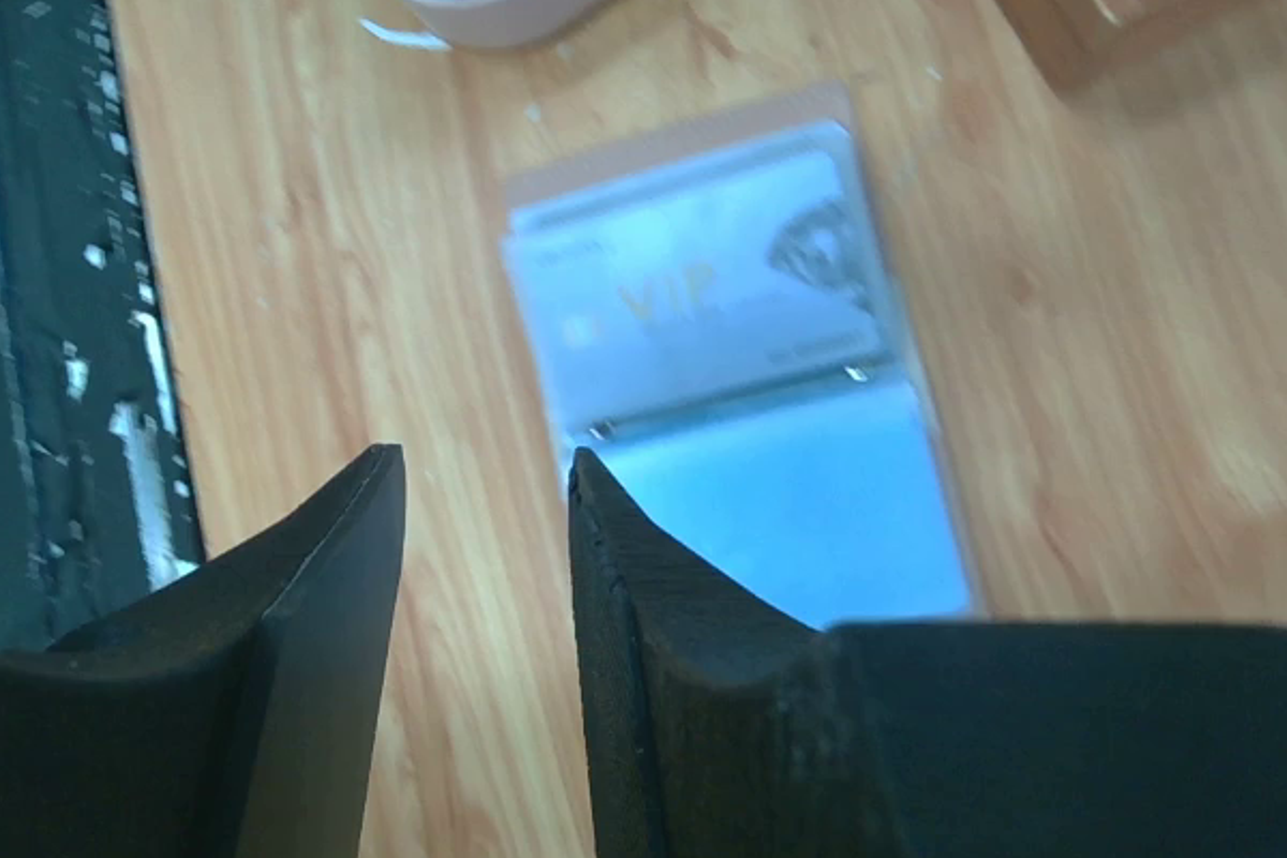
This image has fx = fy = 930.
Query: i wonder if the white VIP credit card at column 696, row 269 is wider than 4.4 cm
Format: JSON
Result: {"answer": true}
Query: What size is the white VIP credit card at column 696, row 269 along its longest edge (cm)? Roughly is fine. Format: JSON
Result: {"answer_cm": 9}
